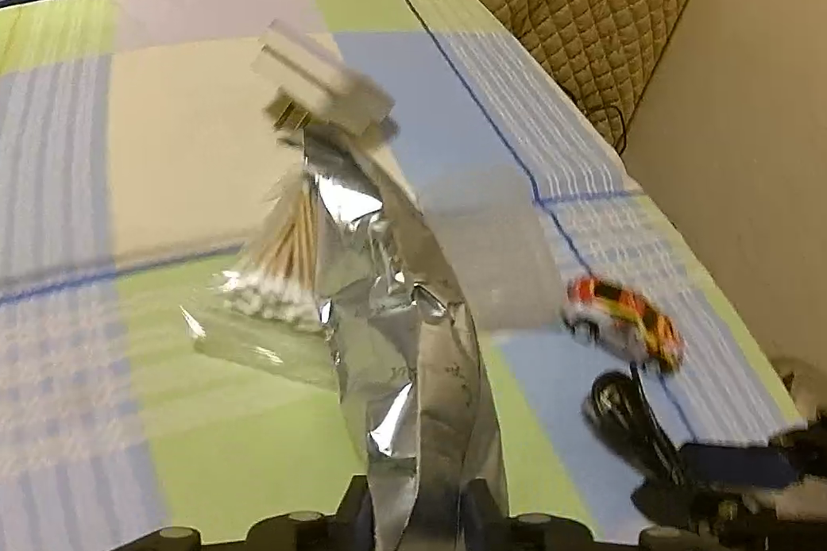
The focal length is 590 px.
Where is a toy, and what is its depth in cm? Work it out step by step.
Position in the image: (600, 309)
Edges: (611, 349), (640, 293)
Size in pixels = sqrt((640 - 611)^2 + (349 - 293)^2) = 63 px
True size: about 3.0 cm
Distance from the camera = focal length * true size / size in pixels = 590 * 3.0 / 63 = 28.1 cm
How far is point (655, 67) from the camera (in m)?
0.824
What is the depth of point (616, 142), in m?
0.912
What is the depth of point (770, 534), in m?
0.162
